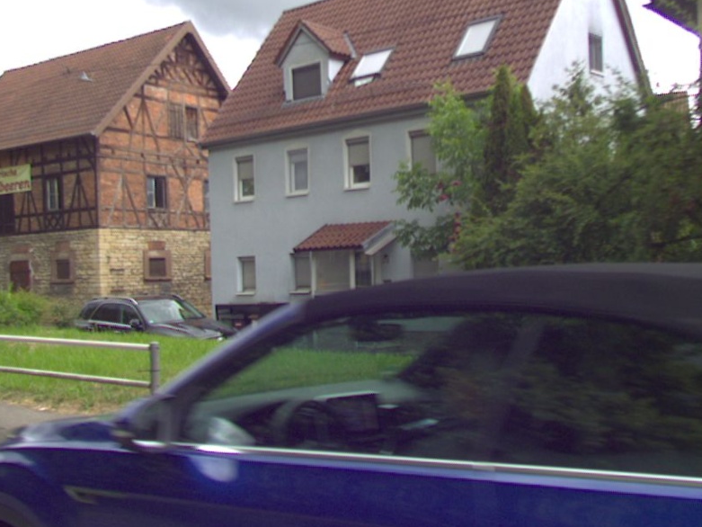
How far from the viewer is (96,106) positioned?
33.1 m

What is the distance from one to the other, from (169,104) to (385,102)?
14383 mm

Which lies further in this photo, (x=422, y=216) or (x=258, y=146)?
(x=258, y=146)

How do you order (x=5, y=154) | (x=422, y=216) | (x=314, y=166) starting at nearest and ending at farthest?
(x=422, y=216) → (x=314, y=166) → (x=5, y=154)

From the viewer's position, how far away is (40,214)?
110 feet

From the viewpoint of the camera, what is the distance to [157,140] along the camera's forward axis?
1351 inches

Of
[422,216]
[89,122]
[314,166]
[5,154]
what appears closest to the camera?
[422,216]

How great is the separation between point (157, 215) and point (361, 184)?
1283 centimetres

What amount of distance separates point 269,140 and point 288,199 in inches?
73.3

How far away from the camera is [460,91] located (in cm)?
2088

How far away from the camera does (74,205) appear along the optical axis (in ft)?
107

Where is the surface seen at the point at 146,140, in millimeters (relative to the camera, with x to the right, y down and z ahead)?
(-7800, -4555, 33847)

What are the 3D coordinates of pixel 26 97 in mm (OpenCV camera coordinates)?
(-13991, -6926, 38005)

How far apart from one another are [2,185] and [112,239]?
6230 millimetres

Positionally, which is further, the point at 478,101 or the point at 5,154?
the point at 5,154

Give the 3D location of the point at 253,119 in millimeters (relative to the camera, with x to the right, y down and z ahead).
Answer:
(-2883, -4159, 26442)

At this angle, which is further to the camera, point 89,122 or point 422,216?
point 89,122

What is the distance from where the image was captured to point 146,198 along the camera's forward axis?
33.8 meters

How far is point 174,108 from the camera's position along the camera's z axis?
35.2m

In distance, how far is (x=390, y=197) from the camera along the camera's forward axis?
75.5 feet

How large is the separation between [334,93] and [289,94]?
1894 millimetres

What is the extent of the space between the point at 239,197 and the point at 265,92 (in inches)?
129

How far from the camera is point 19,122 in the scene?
35.8 m
